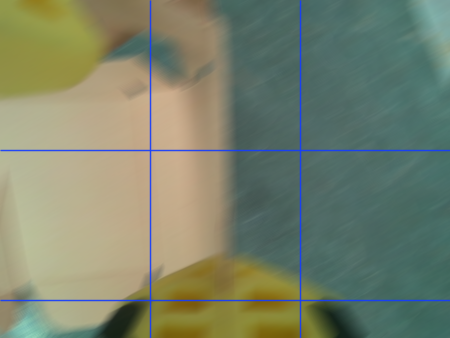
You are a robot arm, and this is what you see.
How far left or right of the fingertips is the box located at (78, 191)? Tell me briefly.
Looks like 11.0 cm left.
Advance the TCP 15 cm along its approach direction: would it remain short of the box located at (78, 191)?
nope
